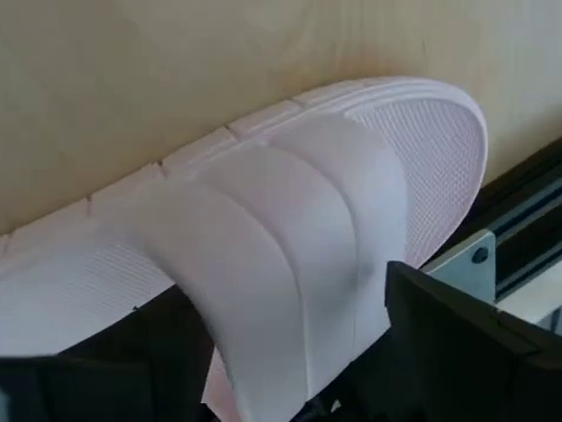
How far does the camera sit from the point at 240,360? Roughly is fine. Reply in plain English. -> The range from the camera to the point at 240,360 is 4 inches.
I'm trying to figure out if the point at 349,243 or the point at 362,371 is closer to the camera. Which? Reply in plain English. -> Checking the point at 349,243 against the point at 362,371, the one with less depth is the point at 349,243.
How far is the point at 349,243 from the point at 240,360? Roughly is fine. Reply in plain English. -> The distance from the point at 349,243 to the point at 240,360 is 2 inches.
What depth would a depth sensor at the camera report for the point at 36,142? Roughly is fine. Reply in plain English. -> The distance between the lens and the point at 36,142 is 4 inches.
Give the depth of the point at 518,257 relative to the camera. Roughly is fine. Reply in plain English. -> From the viewpoint of this photo, the point at 518,257 is 9 inches away.
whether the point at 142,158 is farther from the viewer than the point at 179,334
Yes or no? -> yes
